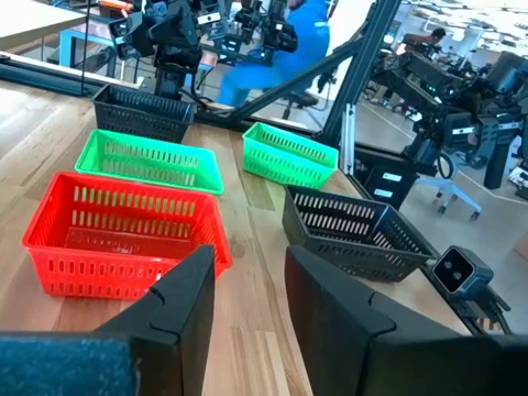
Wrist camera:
[request] Along the tool's pointing axis, how far past the tip is the black basket at (354,231) in centimeters?
[reply] Around 34.9 centimeters
[request] Looking at the image, how far left or right of the fingertips is the black basket at (354,231) in centimeters?
[reply] Right by 16.9 centimeters
